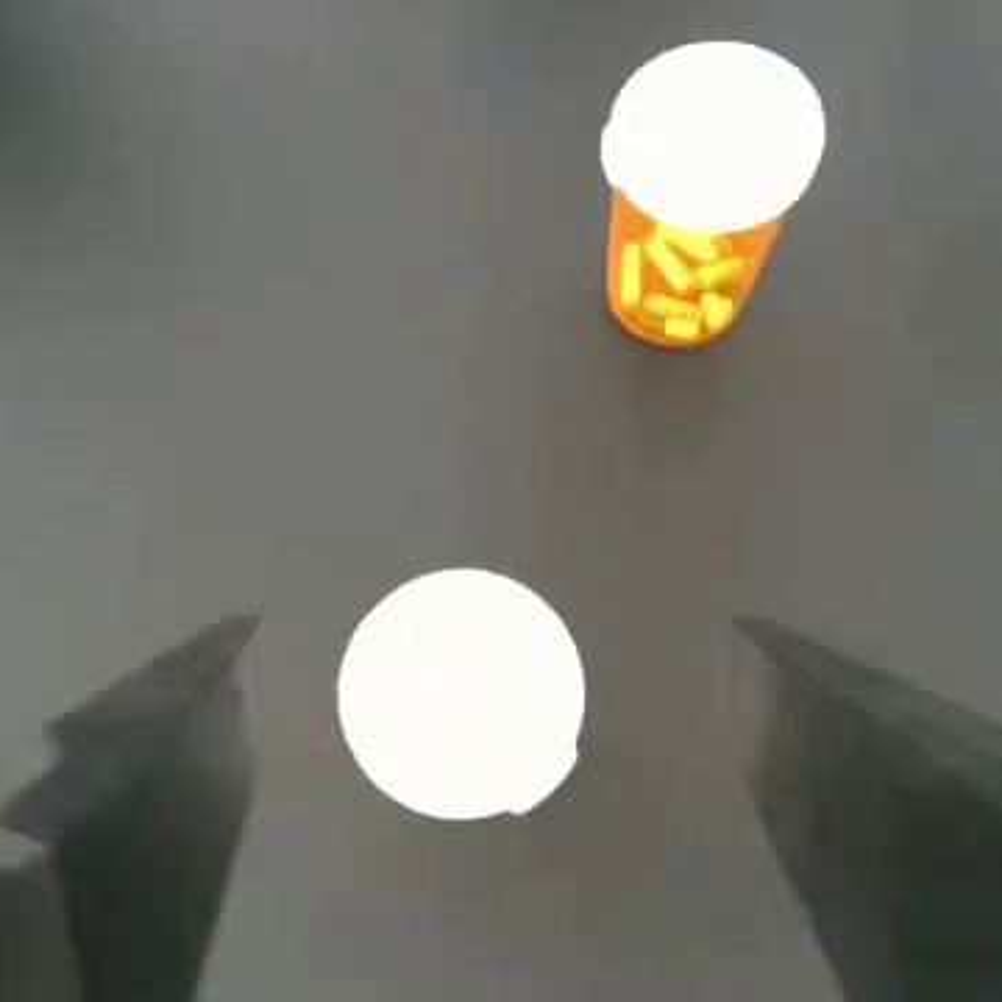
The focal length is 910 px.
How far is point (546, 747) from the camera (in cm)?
16.0
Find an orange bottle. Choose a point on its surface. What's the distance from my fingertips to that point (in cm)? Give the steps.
Where the fingertips would meet: pixel (489, 667), depth ~ 11.0 cm
Orange bottle: pixel (716, 121), depth ~ 19.6 cm
Forward = object depth - fingertip depth = 19.6 - 11.0 = 8.6 cm
Right of the fingertips ~ 5.8 cm
Down from the fingertips ~ -10.4 cm
Straight-line distance = sqrt(forward**2 + right**2 + down**2) = sqrt(8.6**2 + 5.8**2 + (-10.4)**2) = 14.7 cm
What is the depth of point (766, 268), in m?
0.253
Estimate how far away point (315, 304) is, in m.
0.269
